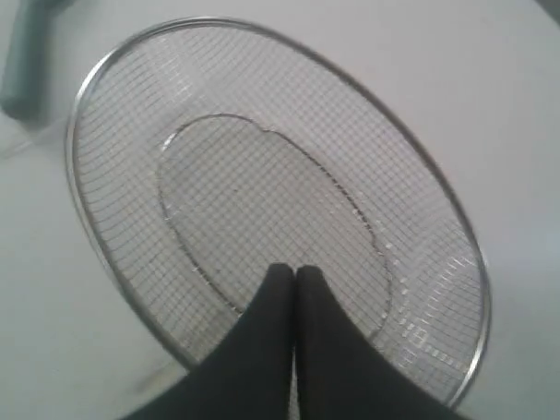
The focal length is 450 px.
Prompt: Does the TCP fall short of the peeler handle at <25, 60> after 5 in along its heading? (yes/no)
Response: Yes

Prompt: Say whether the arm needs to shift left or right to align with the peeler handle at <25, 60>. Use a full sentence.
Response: For alignment with the peeler handle at <25, 60>, the direction of travel is left.

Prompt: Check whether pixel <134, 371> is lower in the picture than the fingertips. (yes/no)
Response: Yes.

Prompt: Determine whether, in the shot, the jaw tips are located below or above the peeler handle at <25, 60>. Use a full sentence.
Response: The jaw tips appear below the peeler handle at <25, 60> in the shot.

